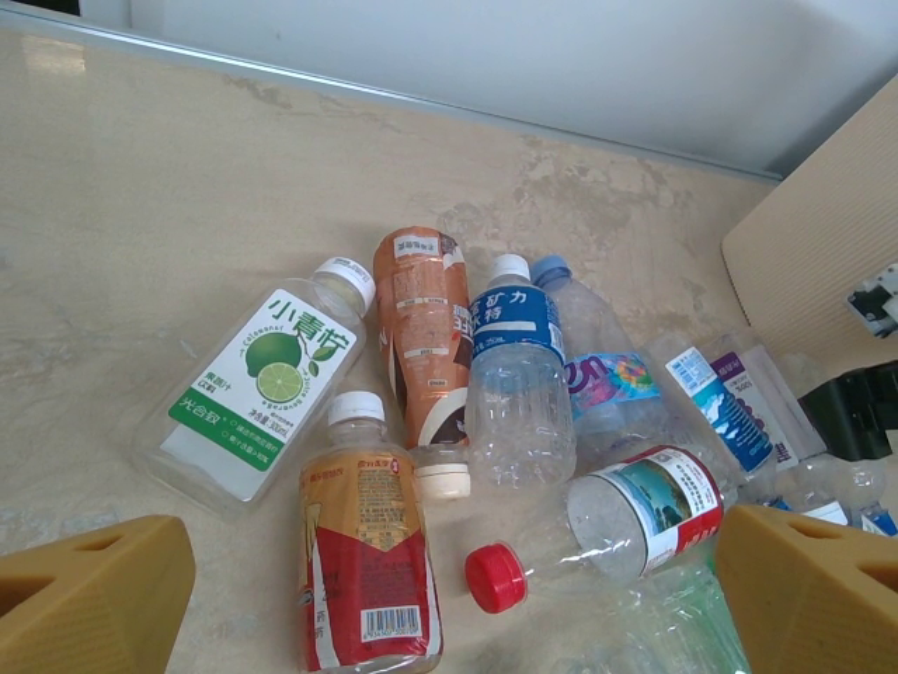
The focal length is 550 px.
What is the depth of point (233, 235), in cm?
36.1
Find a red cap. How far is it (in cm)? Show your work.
Location: (494, 572)
Edge pixels: (470, 590), (521, 564)
Span in the image = √((521 − 470)² + (590 − 564)²) = 57 px
Real span ≈ 3.0 cm
Distance from the camera = focal length × real span / span in the image = 550 × 3.0 / 57 = 28.9 cm
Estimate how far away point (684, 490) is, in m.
0.31
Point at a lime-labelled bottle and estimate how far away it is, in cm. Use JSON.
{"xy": [226, 427], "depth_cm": 25.2}
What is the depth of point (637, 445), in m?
0.35
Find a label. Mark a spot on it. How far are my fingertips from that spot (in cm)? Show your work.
Where the fingertips would meet: at (448, 533), depth ≈ 9.4 cm
Label: at (250, 400), depth ≈ 26.4 cm
Forward = object depth − fingertip depth = 26.4 − 9.4 = 17.0 cm
Right of the fingertips ≈ -9.4 cm
Down from the fingertips ≈ -0.2 cm
Straight-line distance = √(forward² + right² + down²) = √(17.0² + (-9.4)² + (-0.2)²) = 19.4 cm
